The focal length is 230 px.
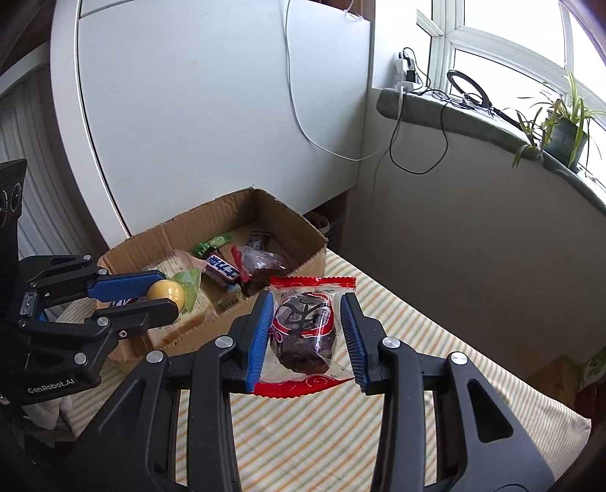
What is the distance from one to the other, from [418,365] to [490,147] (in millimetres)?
537

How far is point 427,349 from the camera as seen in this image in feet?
0.691

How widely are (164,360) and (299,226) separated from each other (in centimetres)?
23.3

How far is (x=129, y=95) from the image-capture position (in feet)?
0.640

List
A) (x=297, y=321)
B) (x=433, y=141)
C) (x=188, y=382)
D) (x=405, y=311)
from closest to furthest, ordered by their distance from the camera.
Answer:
(x=188, y=382) < (x=297, y=321) < (x=405, y=311) < (x=433, y=141)

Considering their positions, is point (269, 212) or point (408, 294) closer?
point (269, 212)

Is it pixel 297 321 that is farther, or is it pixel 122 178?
pixel 122 178

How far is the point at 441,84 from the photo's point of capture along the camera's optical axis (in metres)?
0.853

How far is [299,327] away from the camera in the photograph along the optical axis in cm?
10.8

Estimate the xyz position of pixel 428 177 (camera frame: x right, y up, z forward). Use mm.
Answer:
(314, 156, 518)

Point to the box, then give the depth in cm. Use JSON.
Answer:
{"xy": [303, 227], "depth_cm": 27.5}

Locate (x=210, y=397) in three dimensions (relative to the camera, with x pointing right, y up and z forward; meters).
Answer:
(-0.027, -0.045, 0.051)

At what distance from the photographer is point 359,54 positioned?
0.435 m

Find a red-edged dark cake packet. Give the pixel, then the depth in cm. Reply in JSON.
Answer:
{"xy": [261, 265], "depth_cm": 24.3}

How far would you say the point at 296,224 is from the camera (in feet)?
0.938

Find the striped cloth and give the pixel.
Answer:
(379,416)

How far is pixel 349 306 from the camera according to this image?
106 millimetres

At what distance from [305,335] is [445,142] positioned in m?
0.550

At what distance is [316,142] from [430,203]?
1.088 ft

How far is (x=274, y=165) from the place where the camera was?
0.454 m
